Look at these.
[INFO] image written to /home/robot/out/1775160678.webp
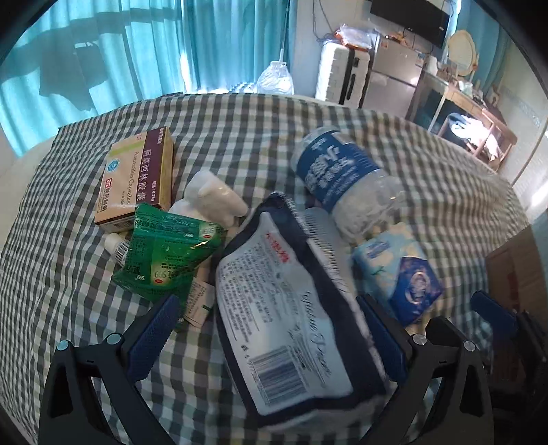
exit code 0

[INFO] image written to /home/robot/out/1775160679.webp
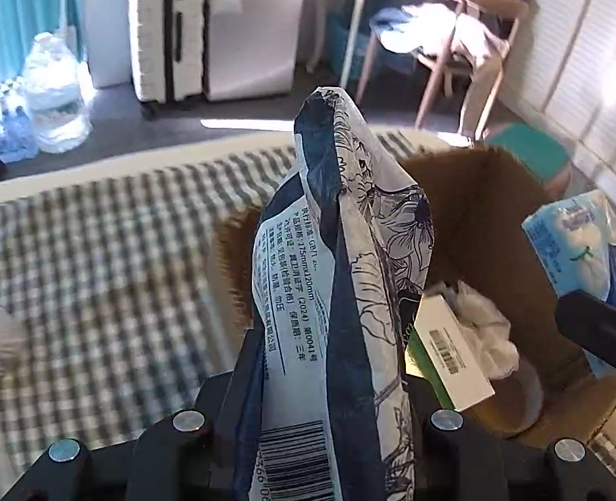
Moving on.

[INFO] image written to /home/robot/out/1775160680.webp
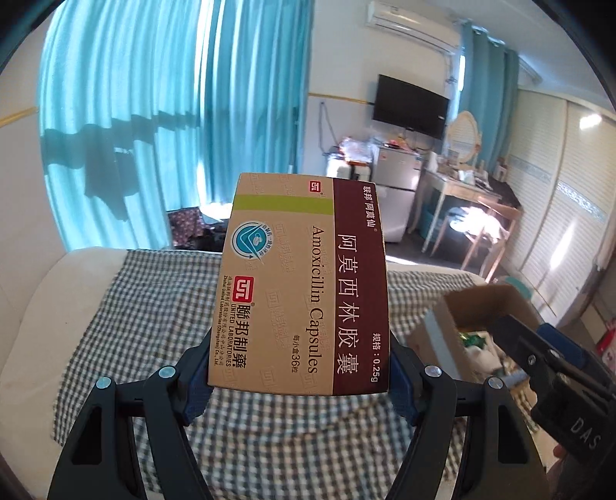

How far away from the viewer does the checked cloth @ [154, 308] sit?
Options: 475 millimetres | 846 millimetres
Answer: 475 millimetres
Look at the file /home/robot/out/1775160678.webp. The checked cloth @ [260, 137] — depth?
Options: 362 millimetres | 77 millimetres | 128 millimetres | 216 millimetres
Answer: 216 millimetres
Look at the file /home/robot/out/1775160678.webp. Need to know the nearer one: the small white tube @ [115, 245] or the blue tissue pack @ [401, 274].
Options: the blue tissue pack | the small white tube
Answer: the blue tissue pack
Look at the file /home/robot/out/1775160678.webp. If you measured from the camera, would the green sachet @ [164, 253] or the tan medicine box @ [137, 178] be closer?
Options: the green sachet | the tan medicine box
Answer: the green sachet
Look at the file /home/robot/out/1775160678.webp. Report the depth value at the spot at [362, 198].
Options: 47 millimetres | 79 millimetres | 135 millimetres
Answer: 135 millimetres
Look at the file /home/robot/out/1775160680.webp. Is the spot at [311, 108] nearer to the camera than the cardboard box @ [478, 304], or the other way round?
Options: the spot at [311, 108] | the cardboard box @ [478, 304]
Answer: the cardboard box @ [478, 304]
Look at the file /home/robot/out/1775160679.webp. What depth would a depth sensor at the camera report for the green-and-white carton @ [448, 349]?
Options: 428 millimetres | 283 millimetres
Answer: 283 millimetres
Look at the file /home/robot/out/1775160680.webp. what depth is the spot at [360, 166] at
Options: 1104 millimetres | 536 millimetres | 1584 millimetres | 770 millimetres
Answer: 1584 millimetres
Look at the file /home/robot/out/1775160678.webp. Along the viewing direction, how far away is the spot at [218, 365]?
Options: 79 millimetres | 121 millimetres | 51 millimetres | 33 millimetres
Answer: 121 millimetres
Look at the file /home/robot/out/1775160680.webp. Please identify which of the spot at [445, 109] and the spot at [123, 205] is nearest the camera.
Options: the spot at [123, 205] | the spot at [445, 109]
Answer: the spot at [123, 205]
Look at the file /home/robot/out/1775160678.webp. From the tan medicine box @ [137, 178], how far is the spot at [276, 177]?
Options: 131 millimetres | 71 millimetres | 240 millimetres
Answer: 131 millimetres
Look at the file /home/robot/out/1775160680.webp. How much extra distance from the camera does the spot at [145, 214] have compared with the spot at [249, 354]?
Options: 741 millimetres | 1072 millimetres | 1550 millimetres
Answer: 1072 millimetres
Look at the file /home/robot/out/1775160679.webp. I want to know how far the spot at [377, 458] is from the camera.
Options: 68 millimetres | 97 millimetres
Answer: 68 millimetres
